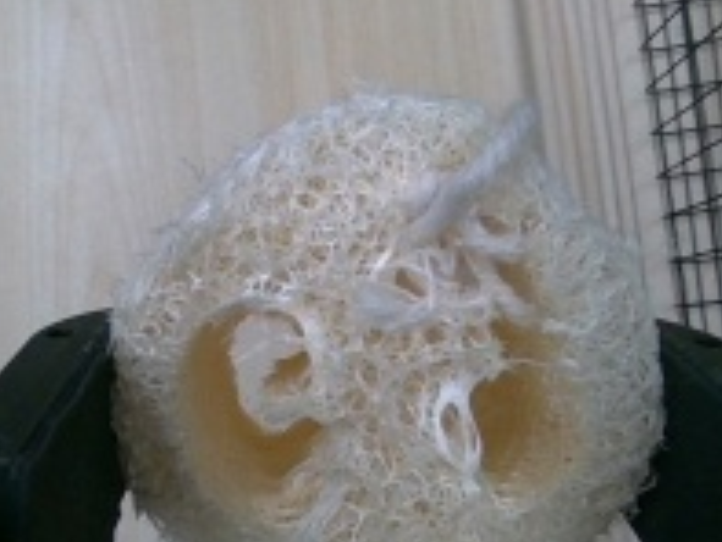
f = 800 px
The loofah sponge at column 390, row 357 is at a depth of 3 inches.
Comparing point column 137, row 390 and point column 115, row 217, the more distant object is point column 115, row 217.
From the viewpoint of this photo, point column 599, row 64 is 10 inches away.
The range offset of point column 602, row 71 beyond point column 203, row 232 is 7 inches.
